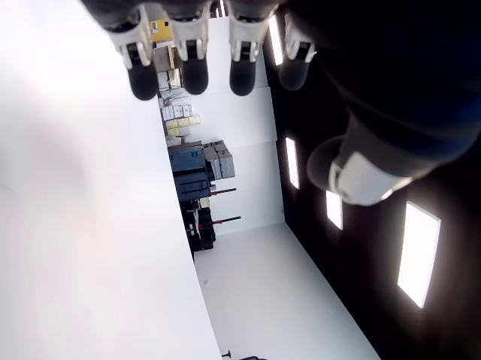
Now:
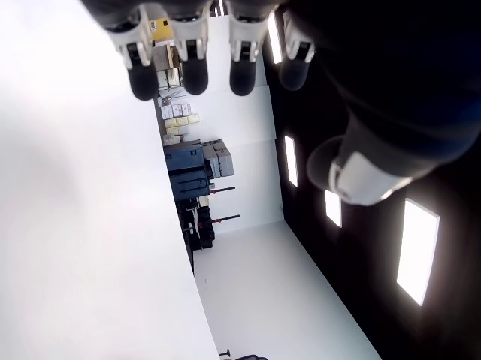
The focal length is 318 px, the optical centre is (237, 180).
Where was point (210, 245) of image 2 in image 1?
[211, 246]
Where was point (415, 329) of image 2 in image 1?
[416, 331]
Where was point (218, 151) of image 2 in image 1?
[219, 153]
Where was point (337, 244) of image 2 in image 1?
[338, 246]
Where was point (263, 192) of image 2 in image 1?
[264, 193]
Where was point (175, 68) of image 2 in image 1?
[176, 69]
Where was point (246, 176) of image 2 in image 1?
[247, 178]
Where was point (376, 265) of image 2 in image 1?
[377, 267]
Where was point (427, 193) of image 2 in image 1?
[427, 195]
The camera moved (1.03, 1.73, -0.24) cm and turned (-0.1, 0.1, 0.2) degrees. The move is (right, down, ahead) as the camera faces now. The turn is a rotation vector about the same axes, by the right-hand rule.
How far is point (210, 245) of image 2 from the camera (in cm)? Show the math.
Same point in image 1: (211, 246)
Lens distortion: small
Corrected for the turn = (211, 246) rotated by (0.1, -0.1, -0.2) degrees = (211, 246)
Parallax in x = 211 − 210 = 1 px, too small to triangulate
Estimated depth ≈ 776.5 cm
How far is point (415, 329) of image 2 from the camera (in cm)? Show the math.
Same point in image 1: (416, 331)
Lens distortion: too large to triangulate
Estimated depth ≈ 387.8 cm
